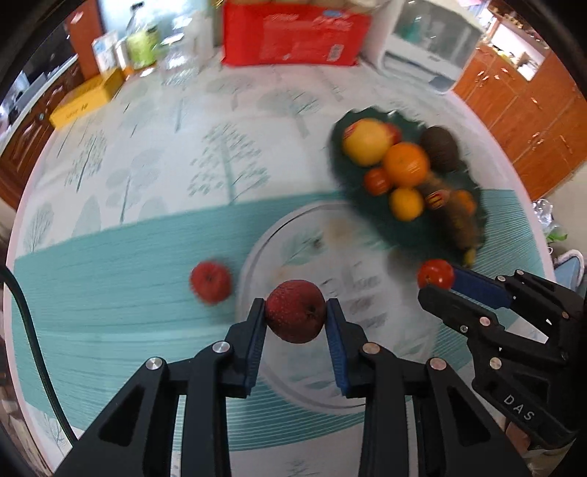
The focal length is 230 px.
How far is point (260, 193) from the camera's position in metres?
0.22

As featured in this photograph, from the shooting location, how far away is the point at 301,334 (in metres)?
0.10

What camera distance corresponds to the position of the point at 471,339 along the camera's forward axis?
83mm

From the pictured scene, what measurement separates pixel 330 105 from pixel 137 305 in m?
0.36

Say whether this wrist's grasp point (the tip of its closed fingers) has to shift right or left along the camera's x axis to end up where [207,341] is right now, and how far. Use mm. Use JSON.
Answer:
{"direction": "left", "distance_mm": 70}

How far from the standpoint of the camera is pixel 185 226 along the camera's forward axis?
19.9 centimetres

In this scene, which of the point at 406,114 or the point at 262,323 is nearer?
the point at 262,323

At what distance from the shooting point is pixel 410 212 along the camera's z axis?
0.21m

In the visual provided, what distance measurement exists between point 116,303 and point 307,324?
0.613ft

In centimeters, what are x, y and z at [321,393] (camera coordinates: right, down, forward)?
(2.5, 12.3, 16.2)

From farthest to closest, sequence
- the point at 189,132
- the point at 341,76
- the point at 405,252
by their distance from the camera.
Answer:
the point at 341,76 → the point at 189,132 → the point at 405,252

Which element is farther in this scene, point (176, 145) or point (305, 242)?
point (176, 145)

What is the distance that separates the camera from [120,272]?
0.571 ft

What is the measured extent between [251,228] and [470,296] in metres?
0.19

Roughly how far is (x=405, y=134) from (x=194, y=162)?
29.3 cm

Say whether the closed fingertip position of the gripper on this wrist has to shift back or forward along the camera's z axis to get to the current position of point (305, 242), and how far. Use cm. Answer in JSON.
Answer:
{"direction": "forward", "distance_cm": 7.8}

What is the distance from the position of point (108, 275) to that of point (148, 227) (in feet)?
0.22

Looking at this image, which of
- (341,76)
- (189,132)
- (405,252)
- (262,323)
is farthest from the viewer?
(341,76)

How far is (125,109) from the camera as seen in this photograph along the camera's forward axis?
0.850ft

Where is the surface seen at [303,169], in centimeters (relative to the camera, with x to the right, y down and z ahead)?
(1.2, -8.8, 23.9)

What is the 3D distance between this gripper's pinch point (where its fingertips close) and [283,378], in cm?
8.0

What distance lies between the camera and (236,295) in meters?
0.18

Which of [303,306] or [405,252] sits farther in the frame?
[405,252]

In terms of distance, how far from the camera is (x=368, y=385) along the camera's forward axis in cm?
6.5

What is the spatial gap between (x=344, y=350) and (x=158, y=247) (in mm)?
189

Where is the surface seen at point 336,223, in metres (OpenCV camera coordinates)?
(0.043, -0.025, 0.219)

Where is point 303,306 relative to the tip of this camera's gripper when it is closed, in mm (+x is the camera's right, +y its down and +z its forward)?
(6, -7, -24)
